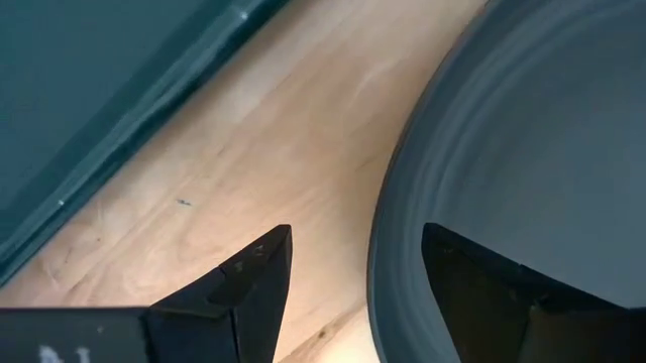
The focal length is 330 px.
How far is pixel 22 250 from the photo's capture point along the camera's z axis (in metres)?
0.127

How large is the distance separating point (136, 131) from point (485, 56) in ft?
0.452

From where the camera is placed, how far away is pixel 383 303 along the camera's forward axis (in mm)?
147

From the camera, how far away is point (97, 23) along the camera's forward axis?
111mm

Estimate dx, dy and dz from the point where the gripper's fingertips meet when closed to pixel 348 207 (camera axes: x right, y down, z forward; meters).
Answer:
(0.000, -0.010, 0.030)

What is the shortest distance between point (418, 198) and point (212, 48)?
10.1 cm

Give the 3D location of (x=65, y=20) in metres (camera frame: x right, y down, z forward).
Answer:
(-0.089, -0.056, 0.110)

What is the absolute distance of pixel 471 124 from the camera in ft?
0.450

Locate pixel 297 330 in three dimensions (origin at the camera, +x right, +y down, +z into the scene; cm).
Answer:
(-1.3, 6.8, 15.2)

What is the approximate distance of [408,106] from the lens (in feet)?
0.432

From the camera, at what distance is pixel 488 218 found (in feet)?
0.490

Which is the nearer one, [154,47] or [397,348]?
[154,47]

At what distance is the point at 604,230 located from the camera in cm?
16.1

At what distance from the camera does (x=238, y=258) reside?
0.077m

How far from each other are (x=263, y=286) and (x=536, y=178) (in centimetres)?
13.6

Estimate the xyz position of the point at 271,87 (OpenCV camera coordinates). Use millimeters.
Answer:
(-21, -37, 123)

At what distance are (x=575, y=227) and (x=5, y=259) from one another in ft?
0.821

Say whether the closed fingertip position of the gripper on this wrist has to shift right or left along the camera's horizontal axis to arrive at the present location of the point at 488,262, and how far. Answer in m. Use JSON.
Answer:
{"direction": "right", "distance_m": 0.027}

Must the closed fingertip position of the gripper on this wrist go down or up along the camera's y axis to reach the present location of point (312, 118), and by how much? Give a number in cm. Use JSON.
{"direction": "up", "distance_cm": 4.5}

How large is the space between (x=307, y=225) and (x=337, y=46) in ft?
0.236

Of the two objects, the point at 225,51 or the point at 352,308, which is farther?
the point at 352,308

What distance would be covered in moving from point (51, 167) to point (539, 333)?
0.156 meters

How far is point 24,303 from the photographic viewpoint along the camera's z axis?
13.1cm

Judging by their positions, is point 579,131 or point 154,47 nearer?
point 154,47

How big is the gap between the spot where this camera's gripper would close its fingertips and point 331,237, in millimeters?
33
